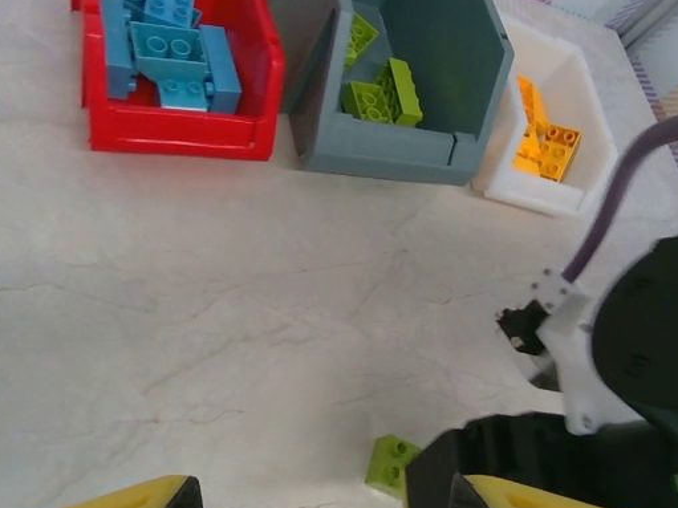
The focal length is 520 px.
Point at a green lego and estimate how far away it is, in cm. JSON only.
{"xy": [393, 462], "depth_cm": 32.9}
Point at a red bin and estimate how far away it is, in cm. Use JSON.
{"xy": [171, 135], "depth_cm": 33.4}
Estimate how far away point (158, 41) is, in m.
0.353
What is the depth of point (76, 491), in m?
0.268
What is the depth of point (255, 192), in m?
0.388
